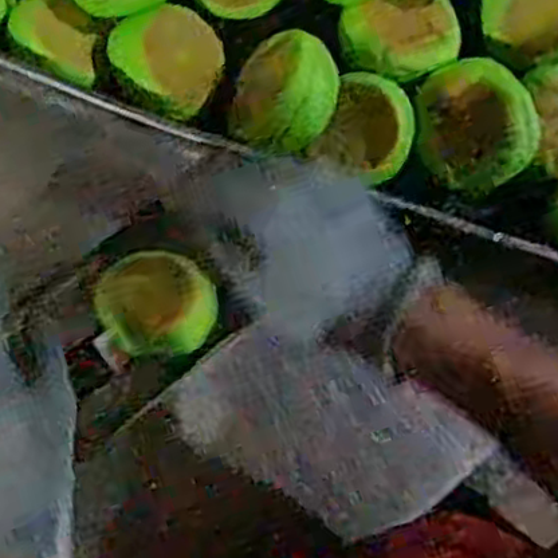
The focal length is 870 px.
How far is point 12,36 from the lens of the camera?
0.535 metres

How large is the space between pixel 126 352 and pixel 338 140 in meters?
0.200

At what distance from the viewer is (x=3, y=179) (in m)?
0.580

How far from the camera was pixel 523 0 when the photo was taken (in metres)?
0.585

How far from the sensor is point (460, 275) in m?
0.564

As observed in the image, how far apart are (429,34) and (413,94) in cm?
4.6

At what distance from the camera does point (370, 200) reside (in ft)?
1.870

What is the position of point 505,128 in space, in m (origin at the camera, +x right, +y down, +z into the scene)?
(0.139, -0.096, 0.566)

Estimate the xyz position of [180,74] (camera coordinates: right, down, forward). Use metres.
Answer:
(-0.067, -0.138, 0.577)

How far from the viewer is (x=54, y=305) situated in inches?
23.23

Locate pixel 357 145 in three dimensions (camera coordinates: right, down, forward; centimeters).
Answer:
(4.9, -8.7, 57.2)

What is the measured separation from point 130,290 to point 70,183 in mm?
84

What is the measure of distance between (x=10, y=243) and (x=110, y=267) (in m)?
0.072

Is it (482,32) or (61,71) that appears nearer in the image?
(61,71)

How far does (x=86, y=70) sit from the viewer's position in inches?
21.50

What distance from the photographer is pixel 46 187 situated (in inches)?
22.88

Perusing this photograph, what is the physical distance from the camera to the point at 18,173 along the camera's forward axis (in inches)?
22.85

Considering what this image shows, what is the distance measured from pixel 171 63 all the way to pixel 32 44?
93 millimetres

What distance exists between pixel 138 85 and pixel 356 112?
0.468 ft
